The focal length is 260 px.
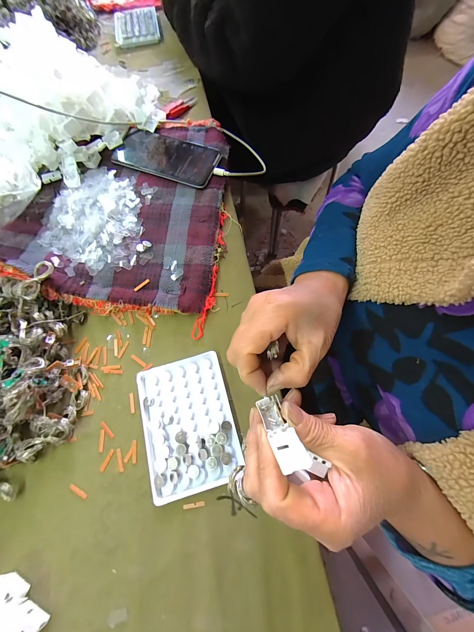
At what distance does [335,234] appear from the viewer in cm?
27.3

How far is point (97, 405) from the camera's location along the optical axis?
297 millimetres

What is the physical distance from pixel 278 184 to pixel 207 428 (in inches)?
28.73

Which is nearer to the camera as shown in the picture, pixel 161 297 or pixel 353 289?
pixel 353 289

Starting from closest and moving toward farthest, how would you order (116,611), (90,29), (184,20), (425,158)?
1. (425,158)
2. (116,611)
3. (184,20)
4. (90,29)

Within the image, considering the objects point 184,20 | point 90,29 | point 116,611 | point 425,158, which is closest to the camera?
point 425,158

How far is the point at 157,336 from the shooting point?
32.0 centimetres

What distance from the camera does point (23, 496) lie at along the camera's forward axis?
0.909 ft

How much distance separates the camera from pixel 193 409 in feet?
0.942

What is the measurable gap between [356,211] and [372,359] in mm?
166

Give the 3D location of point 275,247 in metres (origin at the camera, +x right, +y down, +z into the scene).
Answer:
(0.176, -0.318, 1.148)

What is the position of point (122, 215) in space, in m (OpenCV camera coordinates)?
(-0.162, -0.145, 0.355)

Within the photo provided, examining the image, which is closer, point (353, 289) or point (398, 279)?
point (398, 279)

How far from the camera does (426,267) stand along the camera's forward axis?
19.4 cm

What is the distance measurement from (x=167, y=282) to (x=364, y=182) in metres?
0.268

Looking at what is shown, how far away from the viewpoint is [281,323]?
7.18 inches

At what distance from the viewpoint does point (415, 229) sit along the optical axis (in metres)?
0.201

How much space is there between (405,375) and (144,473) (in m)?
0.273

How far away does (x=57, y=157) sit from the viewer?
1.229ft

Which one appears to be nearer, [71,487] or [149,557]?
[149,557]

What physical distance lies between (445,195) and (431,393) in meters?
0.158

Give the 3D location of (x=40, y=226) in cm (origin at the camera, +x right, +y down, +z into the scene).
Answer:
(-27.8, -13.0, 35.7)

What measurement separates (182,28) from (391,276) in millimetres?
634
